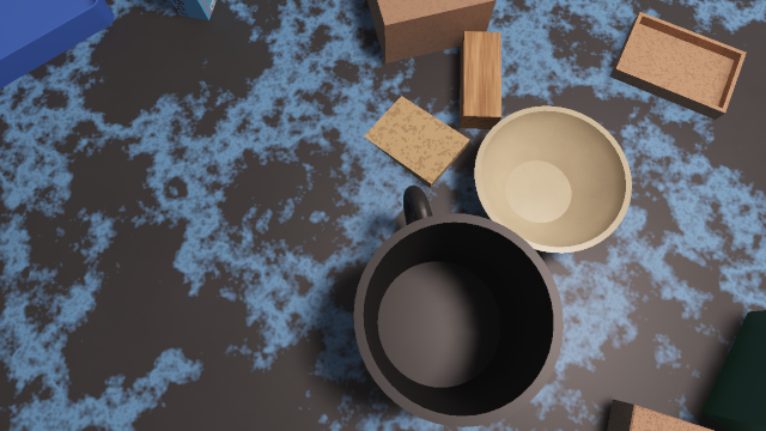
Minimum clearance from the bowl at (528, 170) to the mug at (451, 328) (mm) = 18mm
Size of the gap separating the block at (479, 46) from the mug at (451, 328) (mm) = 78mm
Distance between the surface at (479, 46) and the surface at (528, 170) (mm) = 98mm
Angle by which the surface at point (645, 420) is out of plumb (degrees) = 90°
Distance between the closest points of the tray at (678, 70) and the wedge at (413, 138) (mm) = 124mm
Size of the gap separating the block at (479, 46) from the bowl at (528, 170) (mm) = 11mm
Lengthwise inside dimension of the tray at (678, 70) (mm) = 77mm
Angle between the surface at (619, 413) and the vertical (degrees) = 0°
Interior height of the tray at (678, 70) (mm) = 8mm
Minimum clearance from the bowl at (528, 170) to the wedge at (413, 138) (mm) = 20mm
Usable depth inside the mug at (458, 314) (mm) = 90mm
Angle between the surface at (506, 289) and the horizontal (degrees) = 86°
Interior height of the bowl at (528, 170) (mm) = 30mm
